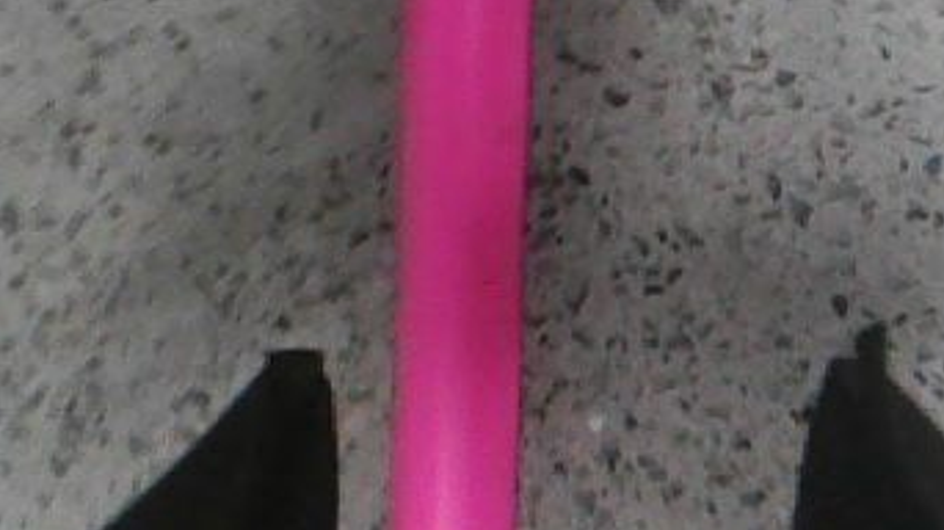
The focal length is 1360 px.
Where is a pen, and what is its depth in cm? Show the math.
Pixel: (465, 178)
Edge pixels: (400, 255), (524, 258)
Apparent size = sqrt((524 - 400)**2 + (258 - 255)**2) = 124 px
Real size ~ 1.5 cm
Distance = focal length * real size / apparent size = 1360 * 1.5 / 124 = 16.5 cm
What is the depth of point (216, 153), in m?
0.178
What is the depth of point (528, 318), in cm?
17.3
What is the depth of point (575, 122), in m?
0.169
